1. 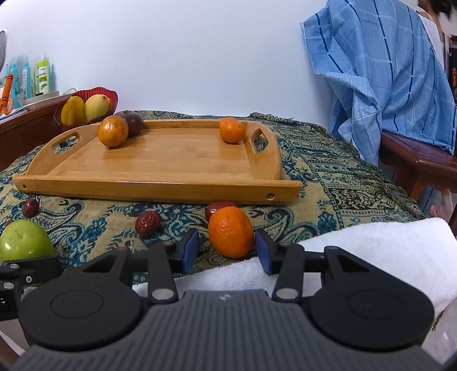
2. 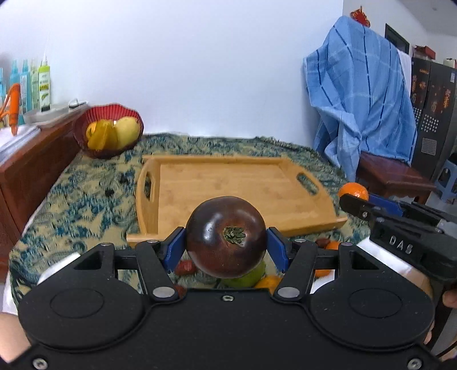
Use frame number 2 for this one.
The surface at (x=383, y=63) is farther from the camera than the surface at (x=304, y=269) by 662mm.
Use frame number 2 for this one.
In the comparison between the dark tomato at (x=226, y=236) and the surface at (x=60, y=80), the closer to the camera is the dark tomato at (x=226, y=236).
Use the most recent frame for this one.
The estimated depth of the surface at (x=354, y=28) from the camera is 659mm.
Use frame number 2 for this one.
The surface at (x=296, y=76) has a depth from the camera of 801mm.
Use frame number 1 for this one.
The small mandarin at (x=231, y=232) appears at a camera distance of 142mm.
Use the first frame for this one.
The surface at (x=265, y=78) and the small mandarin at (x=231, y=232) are 696mm apart.
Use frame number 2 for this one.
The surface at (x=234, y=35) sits 673mm from the camera.
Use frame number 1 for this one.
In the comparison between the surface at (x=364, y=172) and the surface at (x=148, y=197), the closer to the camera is the surface at (x=148, y=197).
